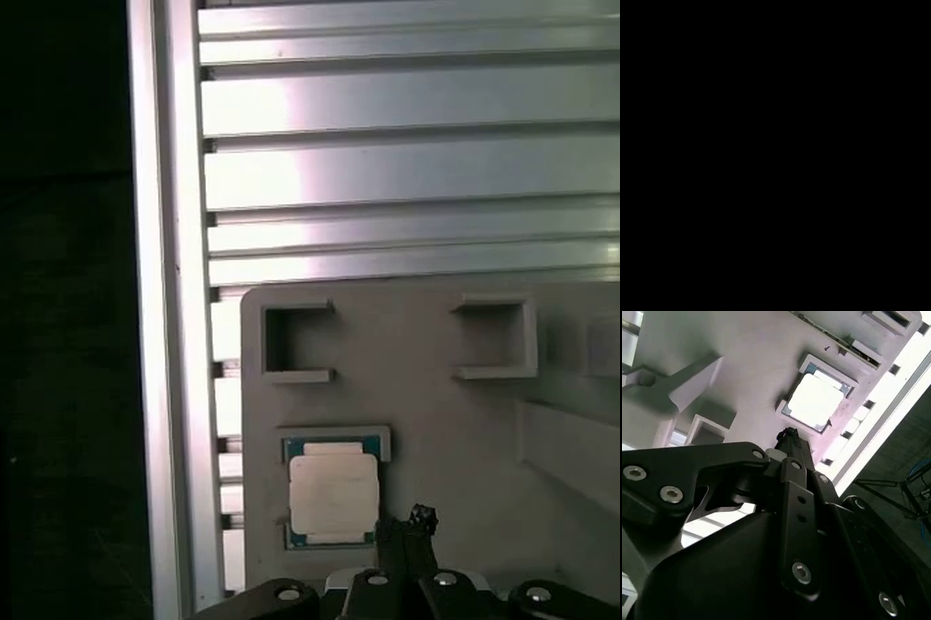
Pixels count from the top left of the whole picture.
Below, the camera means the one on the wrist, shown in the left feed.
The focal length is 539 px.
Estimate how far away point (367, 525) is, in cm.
26.0
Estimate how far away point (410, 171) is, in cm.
28.7
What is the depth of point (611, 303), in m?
0.282
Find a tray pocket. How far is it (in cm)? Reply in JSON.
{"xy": [333, 492], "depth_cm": 26.0}
